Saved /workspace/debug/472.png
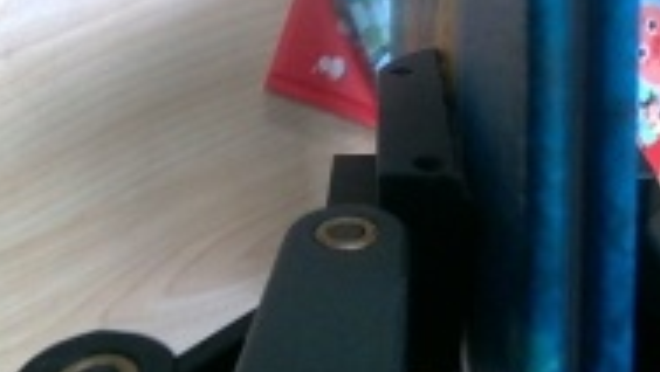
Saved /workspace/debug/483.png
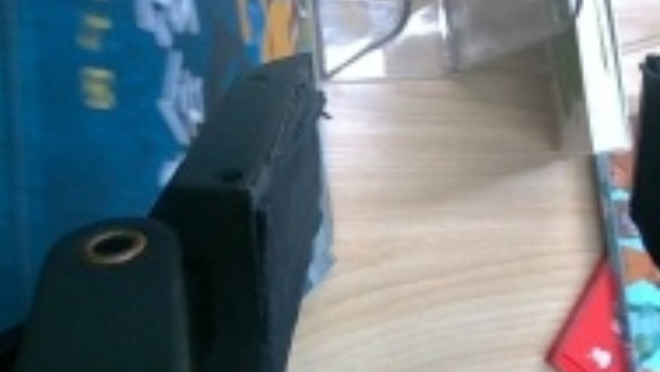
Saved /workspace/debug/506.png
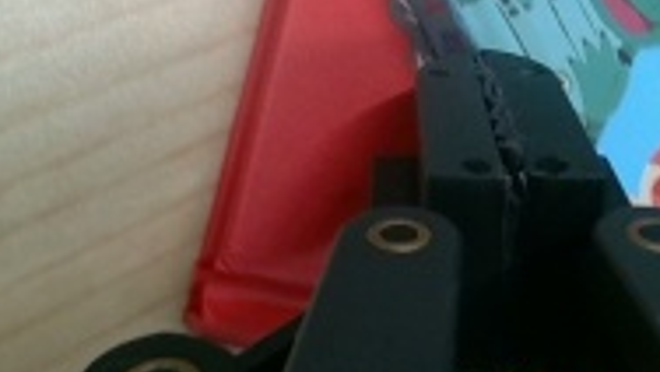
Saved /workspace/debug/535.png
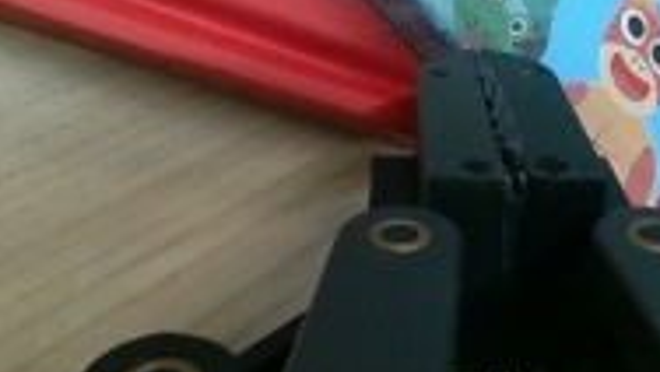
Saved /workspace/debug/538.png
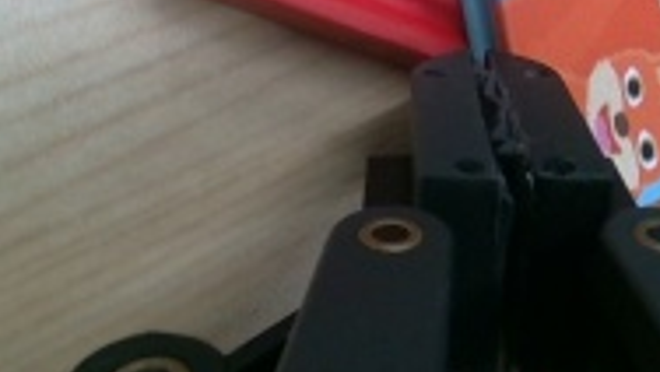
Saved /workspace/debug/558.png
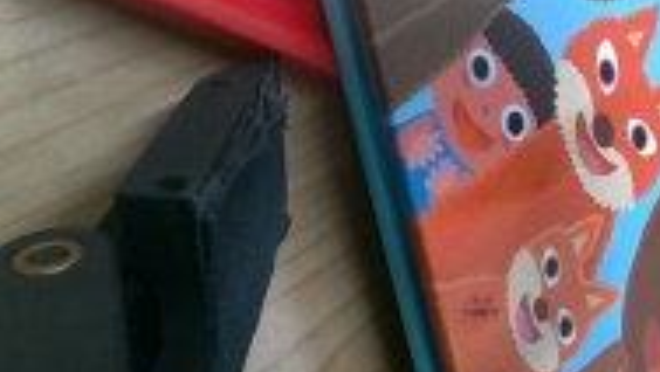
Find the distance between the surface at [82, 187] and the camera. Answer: 9.5 centimeters
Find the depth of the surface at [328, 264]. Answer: 11.4 centimeters
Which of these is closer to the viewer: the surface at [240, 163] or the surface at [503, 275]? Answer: the surface at [240, 163]
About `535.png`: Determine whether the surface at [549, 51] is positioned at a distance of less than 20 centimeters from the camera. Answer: yes
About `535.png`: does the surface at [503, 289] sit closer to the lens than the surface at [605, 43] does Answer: yes
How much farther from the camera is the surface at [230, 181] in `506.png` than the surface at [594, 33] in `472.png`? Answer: 4.3 centimeters
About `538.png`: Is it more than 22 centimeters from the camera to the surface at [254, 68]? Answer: no
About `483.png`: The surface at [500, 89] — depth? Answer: 43.3 centimeters
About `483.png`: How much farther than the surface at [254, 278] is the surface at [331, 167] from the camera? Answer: 32.3 centimeters
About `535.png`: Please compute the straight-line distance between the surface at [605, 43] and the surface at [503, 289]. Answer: 4.6 centimeters
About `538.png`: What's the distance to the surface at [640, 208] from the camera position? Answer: 7.6 centimeters
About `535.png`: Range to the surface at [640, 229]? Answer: 7.3 centimeters
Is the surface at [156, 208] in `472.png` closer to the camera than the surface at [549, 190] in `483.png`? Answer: yes
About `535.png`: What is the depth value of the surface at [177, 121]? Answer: 10.5 centimeters
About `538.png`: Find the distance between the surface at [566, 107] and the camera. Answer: 8.6 centimeters
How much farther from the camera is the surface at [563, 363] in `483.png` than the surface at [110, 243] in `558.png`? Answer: 35.8 centimeters
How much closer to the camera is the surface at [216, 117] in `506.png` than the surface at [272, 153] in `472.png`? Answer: 25.3 centimeters
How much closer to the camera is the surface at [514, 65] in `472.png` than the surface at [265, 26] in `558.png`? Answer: 3.0 centimeters
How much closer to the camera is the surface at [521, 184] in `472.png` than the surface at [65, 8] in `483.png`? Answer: 5.4 centimeters
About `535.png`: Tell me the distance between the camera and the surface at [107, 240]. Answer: 10.1 centimeters
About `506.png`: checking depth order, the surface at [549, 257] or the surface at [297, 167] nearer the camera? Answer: the surface at [549, 257]
